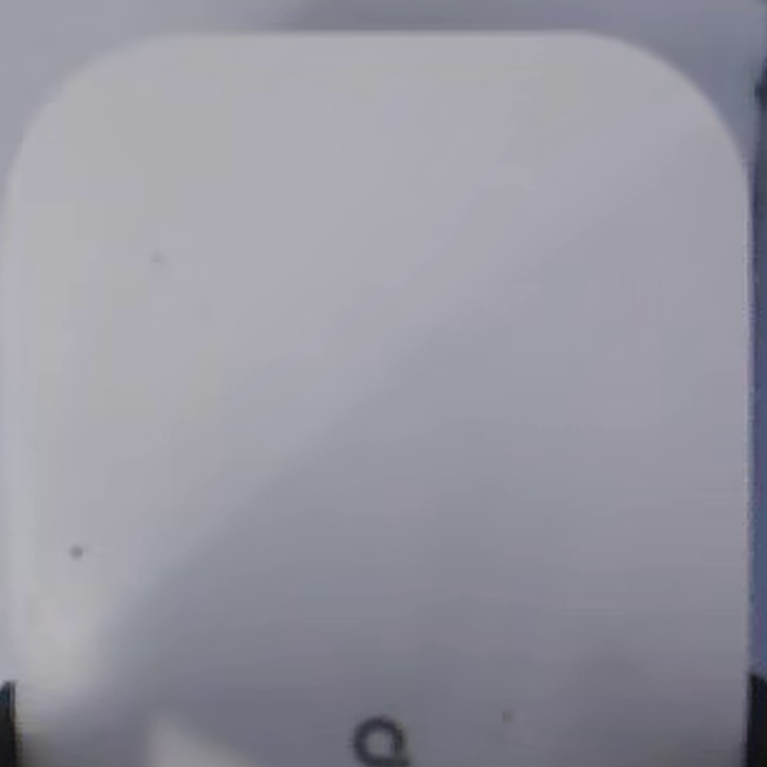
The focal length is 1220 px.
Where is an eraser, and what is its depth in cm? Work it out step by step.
Location: (378, 518)
Edge pixels: (16, 587), (745, 587)
Apparent span = 745 − 16 = 729 px
True span ≈ 5.9 cm
Depth = focal length × true span / apparent span = 1220 × 5.9 / 729 = 9.9 cm
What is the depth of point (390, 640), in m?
0.099
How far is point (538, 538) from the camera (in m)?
0.099
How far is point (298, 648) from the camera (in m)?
0.099
